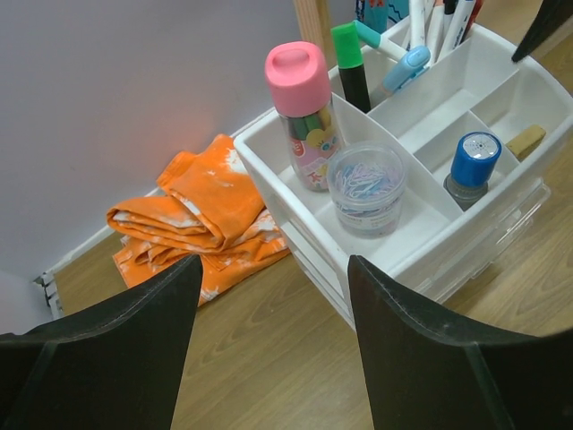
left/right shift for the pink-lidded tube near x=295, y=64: Right by 1 centimetre.
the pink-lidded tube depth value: 23 centimetres.
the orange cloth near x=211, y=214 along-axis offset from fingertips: 25 centimetres.
